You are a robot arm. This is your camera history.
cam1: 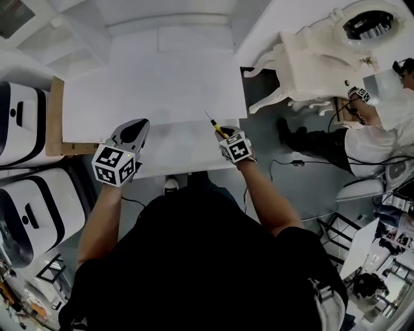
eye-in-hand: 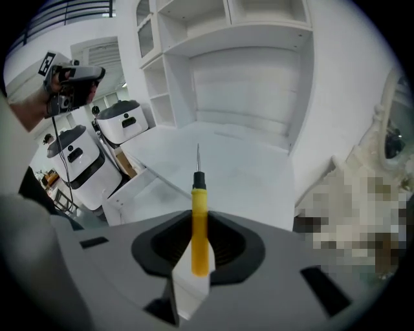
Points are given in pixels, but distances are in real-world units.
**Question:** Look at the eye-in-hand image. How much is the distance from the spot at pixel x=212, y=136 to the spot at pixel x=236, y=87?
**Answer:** 365 mm

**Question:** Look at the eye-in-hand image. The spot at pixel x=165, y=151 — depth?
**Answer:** 465 mm

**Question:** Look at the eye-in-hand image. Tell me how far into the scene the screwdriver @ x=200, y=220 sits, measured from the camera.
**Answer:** 104 mm

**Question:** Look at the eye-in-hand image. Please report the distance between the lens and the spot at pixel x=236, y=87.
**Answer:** 502 mm

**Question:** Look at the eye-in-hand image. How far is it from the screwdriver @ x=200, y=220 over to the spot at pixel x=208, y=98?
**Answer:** 794 mm

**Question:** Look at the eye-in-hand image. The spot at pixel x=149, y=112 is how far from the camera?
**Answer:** 1139 mm

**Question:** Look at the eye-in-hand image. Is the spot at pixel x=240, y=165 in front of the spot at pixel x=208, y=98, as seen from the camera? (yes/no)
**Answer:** yes

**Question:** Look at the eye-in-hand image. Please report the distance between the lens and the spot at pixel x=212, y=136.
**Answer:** 546 mm

